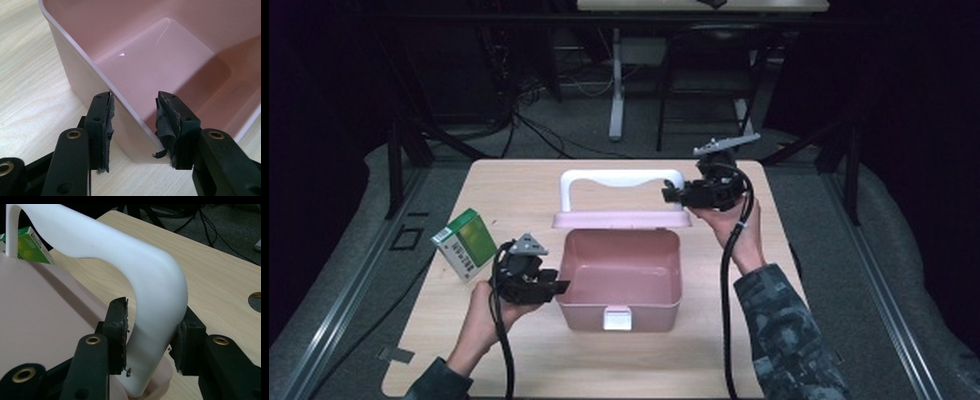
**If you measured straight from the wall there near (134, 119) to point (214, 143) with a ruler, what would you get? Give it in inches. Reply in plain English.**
roughly 1.4 in

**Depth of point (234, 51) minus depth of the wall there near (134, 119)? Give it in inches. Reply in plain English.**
Around 7.1 in deeper.

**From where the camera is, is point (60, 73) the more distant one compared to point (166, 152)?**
Yes

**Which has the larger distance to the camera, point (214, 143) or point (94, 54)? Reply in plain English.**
It would be point (94, 54).

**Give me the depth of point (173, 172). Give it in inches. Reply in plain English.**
8.2 in from the camera.

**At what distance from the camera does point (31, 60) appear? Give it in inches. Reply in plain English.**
About 9.2 in.

